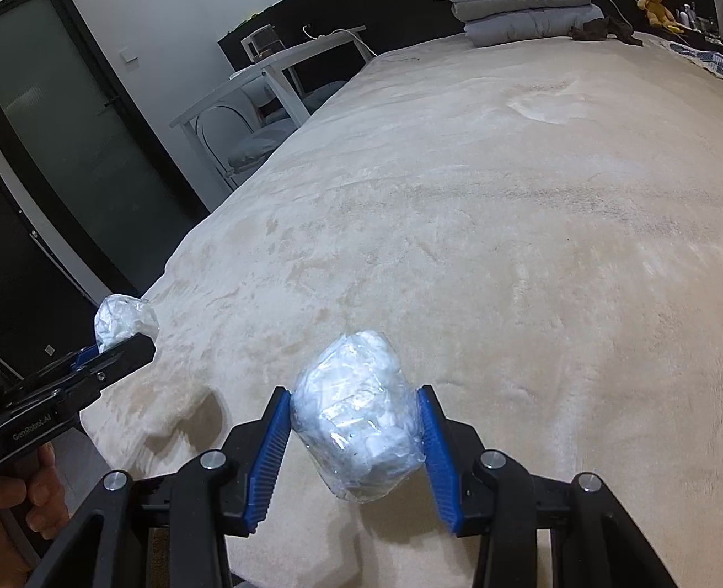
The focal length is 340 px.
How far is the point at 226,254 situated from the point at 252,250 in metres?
0.049

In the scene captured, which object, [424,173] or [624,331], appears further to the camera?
[424,173]

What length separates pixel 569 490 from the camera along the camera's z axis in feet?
0.205

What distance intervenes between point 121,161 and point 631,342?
182.9cm

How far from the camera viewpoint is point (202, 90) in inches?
63.42

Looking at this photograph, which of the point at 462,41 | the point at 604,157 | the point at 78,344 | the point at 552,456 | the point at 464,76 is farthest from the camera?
the point at 462,41

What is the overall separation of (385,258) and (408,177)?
119 mm

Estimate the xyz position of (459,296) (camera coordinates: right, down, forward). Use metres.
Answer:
(0.068, 0.001, 0.230)

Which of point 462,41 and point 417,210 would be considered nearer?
point 417,210

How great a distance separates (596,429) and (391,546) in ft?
0.407

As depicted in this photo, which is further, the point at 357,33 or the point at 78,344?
the point at 357,33

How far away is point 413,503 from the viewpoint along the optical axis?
15.3 centimetres

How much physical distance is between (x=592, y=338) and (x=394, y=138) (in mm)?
393

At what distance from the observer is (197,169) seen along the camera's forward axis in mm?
1633

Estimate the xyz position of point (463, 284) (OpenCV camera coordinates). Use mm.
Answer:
(73, -8, 235)

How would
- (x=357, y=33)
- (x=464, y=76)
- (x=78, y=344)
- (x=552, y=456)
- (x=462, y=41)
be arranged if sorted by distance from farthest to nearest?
(x=357, y=33) > (x=462, y=41) > (x=78, y=344) > (x=464, y=76) > (x=552, y=456)

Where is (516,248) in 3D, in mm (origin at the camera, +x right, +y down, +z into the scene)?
(116, -35, 235)

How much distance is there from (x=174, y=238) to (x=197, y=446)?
1.618 metres

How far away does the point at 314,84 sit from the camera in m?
1.778

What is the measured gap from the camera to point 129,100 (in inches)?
47.26

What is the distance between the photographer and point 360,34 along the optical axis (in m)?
1.458

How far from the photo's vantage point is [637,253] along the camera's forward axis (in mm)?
182

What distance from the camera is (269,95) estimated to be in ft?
5.638
